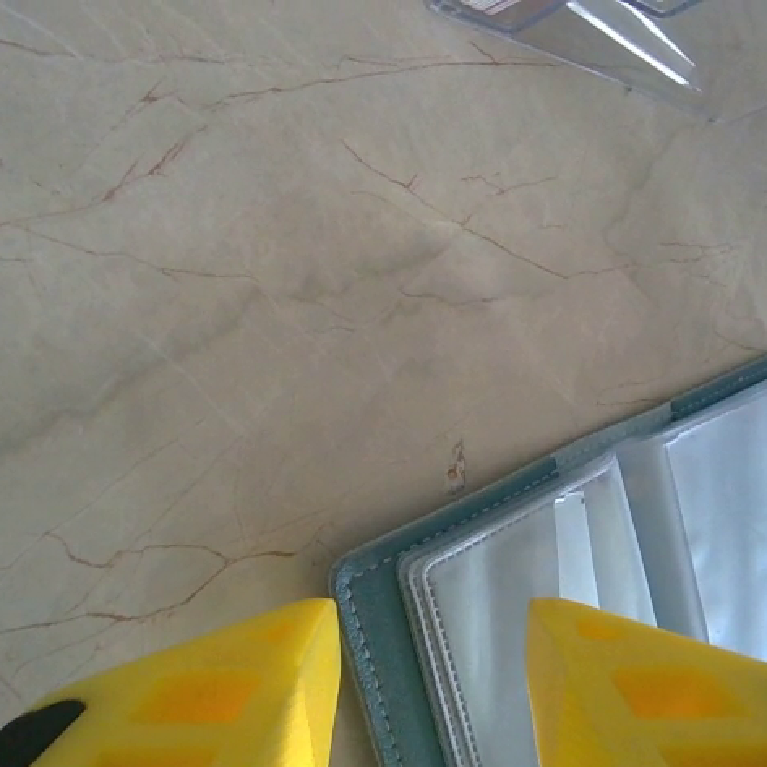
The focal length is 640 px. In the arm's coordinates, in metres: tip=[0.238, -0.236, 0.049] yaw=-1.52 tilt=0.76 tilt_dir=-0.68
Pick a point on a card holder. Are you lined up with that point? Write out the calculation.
Card holder: pixel (728, 505)
Spot straight below the gripper: (352, 596)
Offset right in the image ~ 0.102 m
Offset up in the image ~ 0.011 m
Image right, in the arm's axes = (cos(yaw), sin(yaw)) = (cos(-1.52), sin(-1.52)) = (0.051, -0.999)
Image up, in the arm's axes = (-sin(yaw), cos(yaw)) = (0.999, 0.051)
Move = offset right * image right + offset up * image up = 0.102 * (0.051, -0.999) + 0.011 * (0.999, 0.051) = (0.016, -0.101) m
Target = tip + move = (0.238, -0.236) + (0.016, -0.101) = (0.254, -0.337) m
Distance to move = sqrt(0.016**2 + (-0.101)**2) = 0.102 m
Lined up (within 0.02 m)? 0.102 >= 0.02, so no
